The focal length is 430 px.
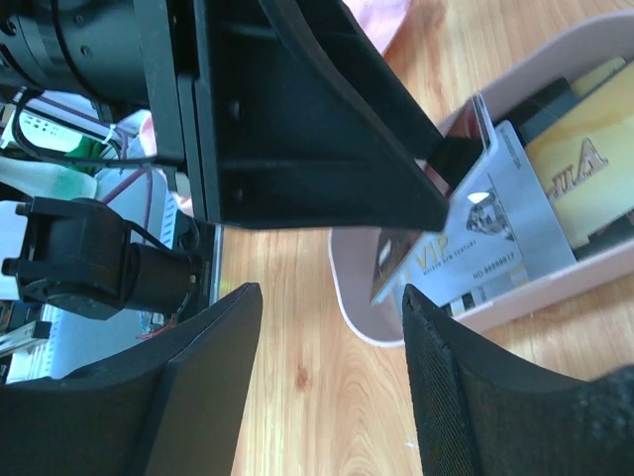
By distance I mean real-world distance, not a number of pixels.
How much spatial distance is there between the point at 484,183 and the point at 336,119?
113 mm

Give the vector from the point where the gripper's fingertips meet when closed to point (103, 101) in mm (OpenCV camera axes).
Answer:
(-82, -69, 12)

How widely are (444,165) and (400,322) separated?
0.109 metres

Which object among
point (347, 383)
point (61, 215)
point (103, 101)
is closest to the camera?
point (103, 101)

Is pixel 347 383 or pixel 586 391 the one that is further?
pixel 347 383

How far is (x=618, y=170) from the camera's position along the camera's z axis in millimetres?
166

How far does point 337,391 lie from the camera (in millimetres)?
278

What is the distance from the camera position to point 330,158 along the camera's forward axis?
0.139 m

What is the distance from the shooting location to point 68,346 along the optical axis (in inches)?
26.17

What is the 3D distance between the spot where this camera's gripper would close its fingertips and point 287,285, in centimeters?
19.5

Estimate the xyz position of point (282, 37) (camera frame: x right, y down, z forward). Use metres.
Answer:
(-0.009, -0.053, 0.112)

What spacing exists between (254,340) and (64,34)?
0.116 meters

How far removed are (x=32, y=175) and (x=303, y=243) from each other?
60.2 centimetres

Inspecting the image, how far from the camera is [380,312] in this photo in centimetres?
24.6

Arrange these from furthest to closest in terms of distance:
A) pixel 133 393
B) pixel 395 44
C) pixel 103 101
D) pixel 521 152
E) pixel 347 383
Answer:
pixel 395 44, pixel 347 383, pixel 521 152, pixel 103 101, pixel 133 393

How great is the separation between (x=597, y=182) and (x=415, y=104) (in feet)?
0.276

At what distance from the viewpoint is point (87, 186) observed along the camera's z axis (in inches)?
30.35

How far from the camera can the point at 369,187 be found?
144 millimetres

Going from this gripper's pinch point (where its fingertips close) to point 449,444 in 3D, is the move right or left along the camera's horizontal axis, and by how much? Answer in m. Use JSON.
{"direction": "right", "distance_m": 0.020}

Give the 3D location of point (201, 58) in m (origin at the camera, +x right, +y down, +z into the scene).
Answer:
(-0.031, -0.048, 0.115)

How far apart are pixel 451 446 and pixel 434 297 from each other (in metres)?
0.161

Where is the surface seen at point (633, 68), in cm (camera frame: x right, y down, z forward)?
(13.4, -7.1, 16.9)

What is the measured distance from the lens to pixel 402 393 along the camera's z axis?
243mm

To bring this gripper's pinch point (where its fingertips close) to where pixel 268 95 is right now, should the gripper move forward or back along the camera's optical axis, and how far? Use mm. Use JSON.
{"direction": "back", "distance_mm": 19}

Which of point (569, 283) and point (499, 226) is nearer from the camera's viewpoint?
point (569, 283)

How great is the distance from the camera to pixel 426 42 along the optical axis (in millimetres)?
299

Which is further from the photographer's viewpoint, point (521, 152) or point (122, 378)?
point (521, 152)
